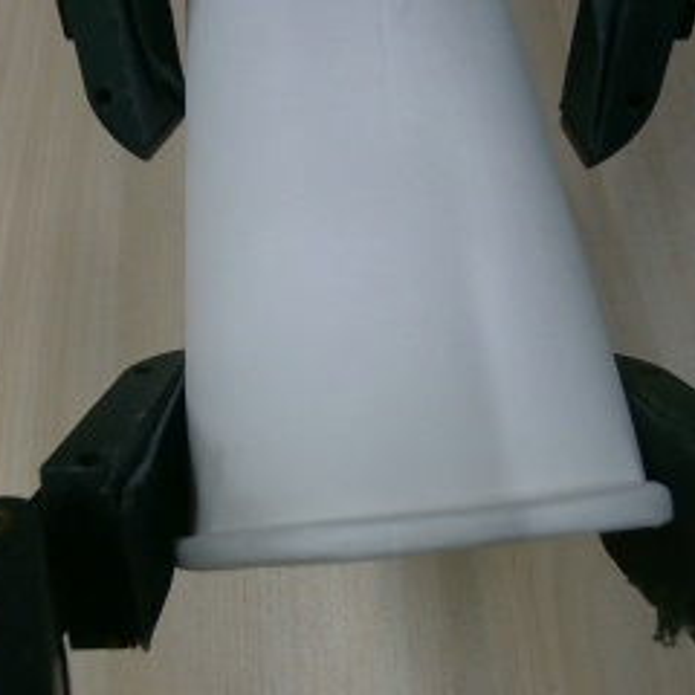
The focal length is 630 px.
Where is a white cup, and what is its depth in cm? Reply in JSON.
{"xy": [409, 412], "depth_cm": 6.4}
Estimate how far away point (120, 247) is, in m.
0.196
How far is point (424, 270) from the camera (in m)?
0.069
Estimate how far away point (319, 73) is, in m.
0.076
